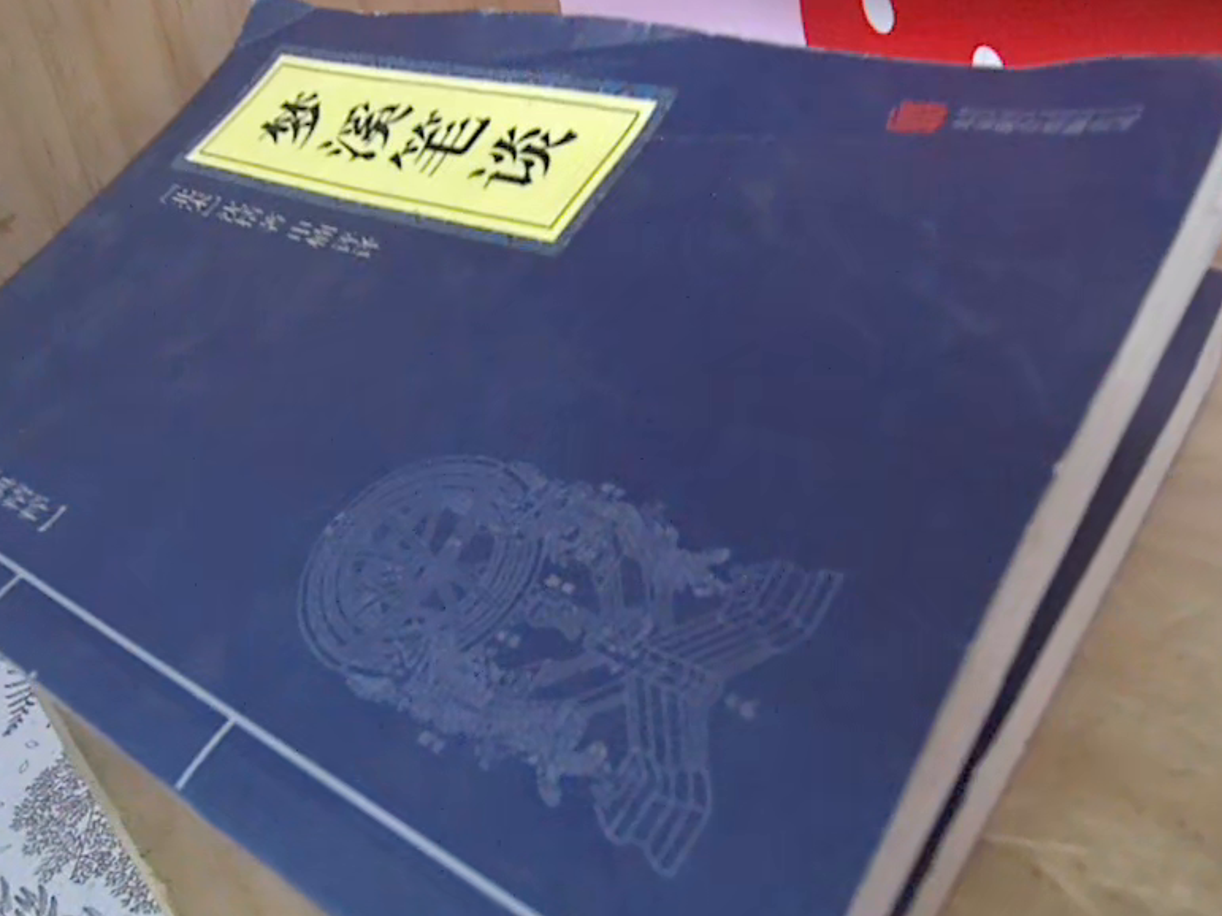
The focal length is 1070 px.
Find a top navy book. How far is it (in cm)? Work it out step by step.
Position in the image: (511, 458)
Edge pixels: (258, 854), (869, 61)
Span in pixels = √((869 - 258)² + (854 - 61)²) = 1001 px
Physical span ≈ 12.7 cm
Distance = focal length × physical span / span in pixels = 1070 × 12.7 / 1001 = 13.6 cm
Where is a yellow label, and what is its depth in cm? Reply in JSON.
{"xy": [488, 154], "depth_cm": 17.0}
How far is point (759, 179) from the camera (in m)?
0.14
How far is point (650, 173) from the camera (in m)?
0.15
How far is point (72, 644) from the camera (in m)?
0.14
